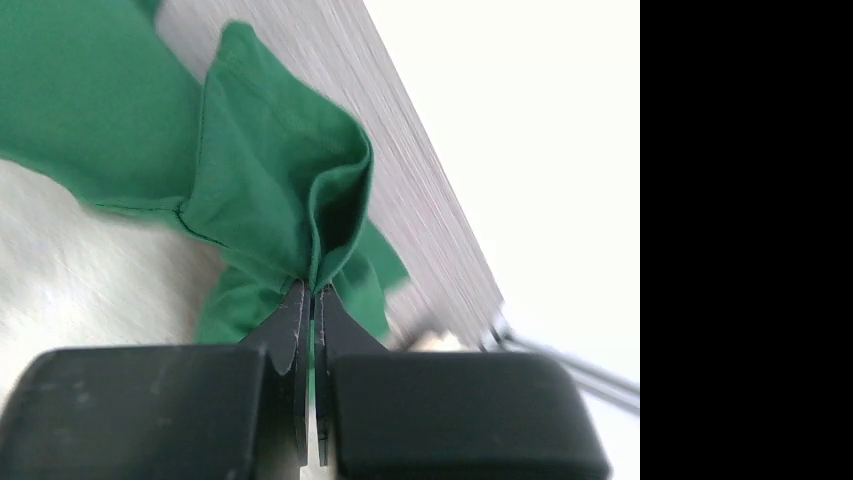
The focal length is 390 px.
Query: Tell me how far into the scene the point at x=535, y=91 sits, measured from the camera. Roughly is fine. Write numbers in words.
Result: Twenty-eight centimetres
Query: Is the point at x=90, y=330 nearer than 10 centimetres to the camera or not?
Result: No
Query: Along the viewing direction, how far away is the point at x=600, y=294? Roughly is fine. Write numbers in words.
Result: Thirty-eight centimetres
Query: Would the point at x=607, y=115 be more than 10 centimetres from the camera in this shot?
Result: Yes
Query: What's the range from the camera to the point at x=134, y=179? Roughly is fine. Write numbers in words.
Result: Twenty-four centimetres
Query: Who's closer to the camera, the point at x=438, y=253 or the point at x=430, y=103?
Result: The point at x=430, y=103
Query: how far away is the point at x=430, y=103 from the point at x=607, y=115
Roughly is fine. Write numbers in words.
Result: Fourteen centimetres
